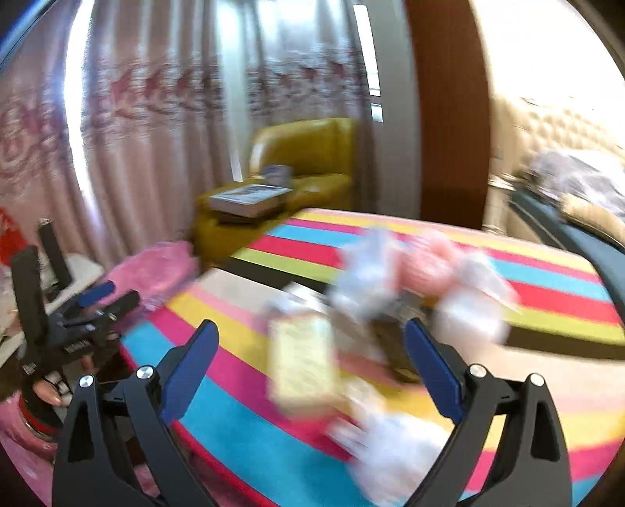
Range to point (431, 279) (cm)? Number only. 24.8
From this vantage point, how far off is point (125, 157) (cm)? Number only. 89.6
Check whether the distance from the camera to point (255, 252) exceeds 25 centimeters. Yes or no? yes
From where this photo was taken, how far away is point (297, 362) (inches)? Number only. 7.7
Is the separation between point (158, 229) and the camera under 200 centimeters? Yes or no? yes
